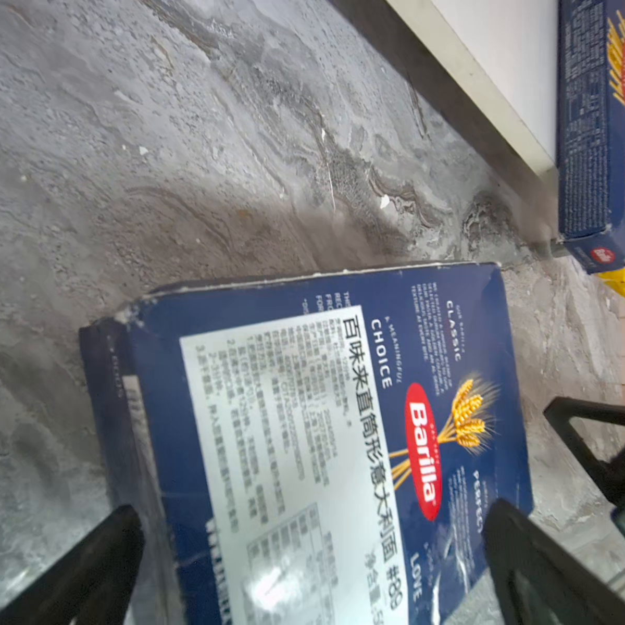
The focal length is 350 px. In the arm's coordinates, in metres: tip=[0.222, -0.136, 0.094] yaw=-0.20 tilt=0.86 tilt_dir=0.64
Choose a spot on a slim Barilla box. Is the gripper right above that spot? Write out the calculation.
Slim Barilla box: at (309, 417)
Where the gripper would land: (301, 511)
Offset right in the picture ≈ 0.005 m
Offset up in the picture ≈ 0.024 m
Picture right, in the arm's axes = (cos(yaw), sin(yaw)) = (cos(-0.20), sin(-0.20)) = (0.980, -0.199)
Picture up, in the arm's axes = (-sin(yaw), cos(yaw)) = (0.199, 0.980)
Move = offset right × picture right + offset up × picture up = 0.005 × (0.980, -0.199) + 0.024 × (0.199, 0.980) = (0.010, 0.023) m
Target = tip + move = (0.222, -0.136) + (0.010, 0.023) = (0.232, -0.113) m
Length of the move = √(0.010² + 0.023²) = 0.025 m
Lined up (within 0.02 m)? 0.025 ≥ 0.02, so no
